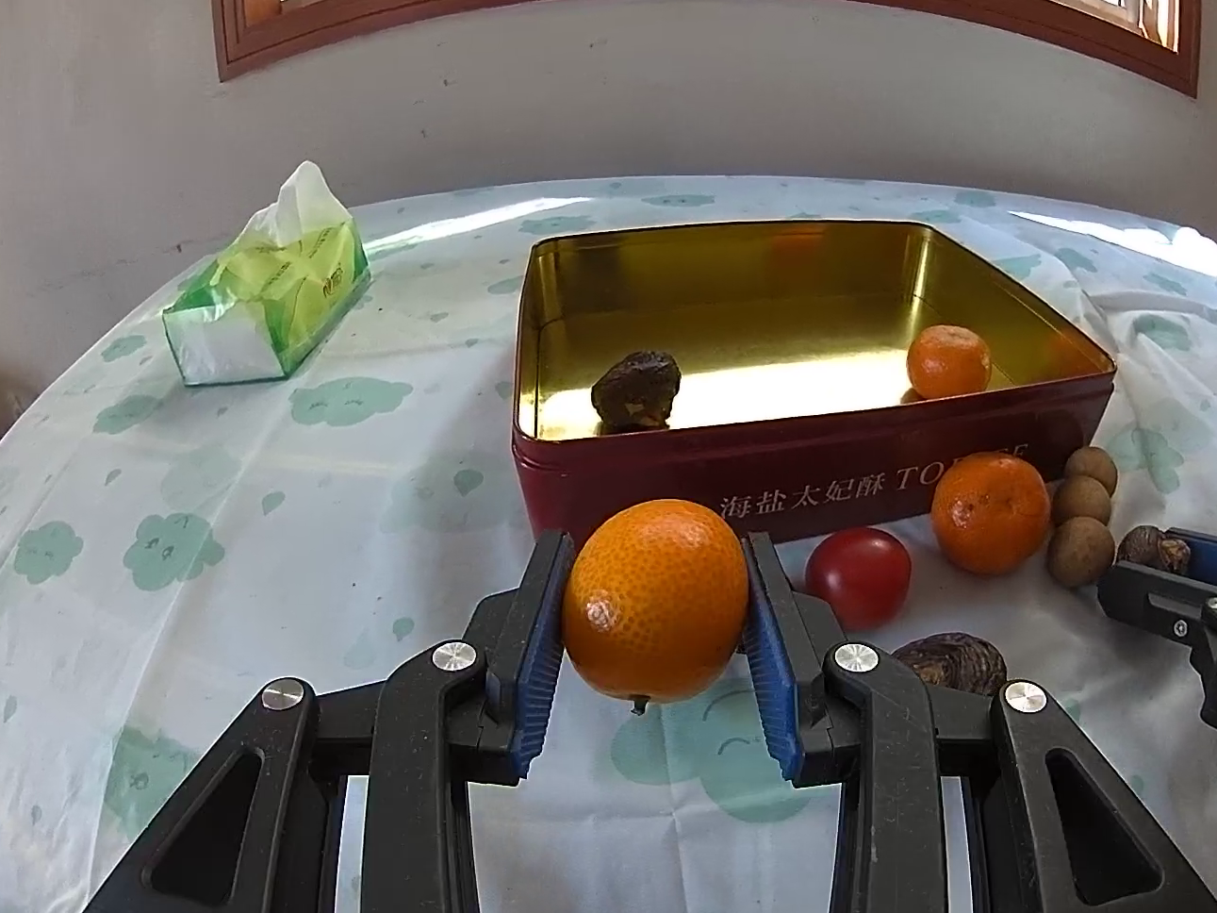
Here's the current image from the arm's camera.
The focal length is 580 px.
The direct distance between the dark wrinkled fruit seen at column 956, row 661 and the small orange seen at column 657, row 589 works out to eight centimetres.
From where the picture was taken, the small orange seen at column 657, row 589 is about nine centimetres away.
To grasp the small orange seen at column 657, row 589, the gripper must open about three centimetres.
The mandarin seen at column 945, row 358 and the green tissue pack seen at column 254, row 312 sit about thirty-five centimetres from each other.
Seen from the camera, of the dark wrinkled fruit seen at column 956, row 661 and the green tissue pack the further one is the green tissue pack.
